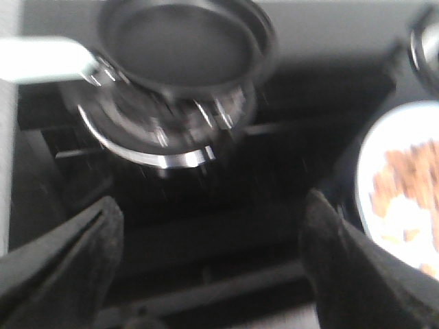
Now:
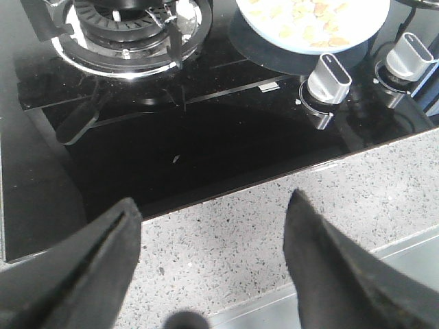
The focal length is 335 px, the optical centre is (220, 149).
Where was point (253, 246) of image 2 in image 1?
out of view
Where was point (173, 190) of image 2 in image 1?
[202, 312]
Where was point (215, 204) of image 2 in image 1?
out of view
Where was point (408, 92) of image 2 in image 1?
out of view
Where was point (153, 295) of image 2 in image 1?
out of view
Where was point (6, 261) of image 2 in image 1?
out of view
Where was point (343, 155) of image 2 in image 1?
hidden
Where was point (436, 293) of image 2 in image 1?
on the gripper
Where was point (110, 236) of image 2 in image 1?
on the gripper
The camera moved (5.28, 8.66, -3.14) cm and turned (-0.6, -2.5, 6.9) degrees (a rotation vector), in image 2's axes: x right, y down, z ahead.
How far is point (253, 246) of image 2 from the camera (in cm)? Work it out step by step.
Match in image 1: out of view, so can't triangulate
Depth by eye ≈ 27.7 cm
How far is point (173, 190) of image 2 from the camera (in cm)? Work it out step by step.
Match in image 1: (202, 312)
Lens distortion: small
Without the rotation = (202, 312) rotated by (0.6, 2.5, -6.9) degrees = (236, 308)
Parallax in y = 308 − 190 = 118 px
Pixels from centre = 308 − 149 = 159 px
Depth = (focal length × move down − pixels from centre × move ahead) ÷ parallax = (335 × 8.66 − 159 × (-3.14)) ÷ 118 = (2901.1 − (-499.26)) ÷ 118 = 3400.36 ÷ 118 = 28.8 cm
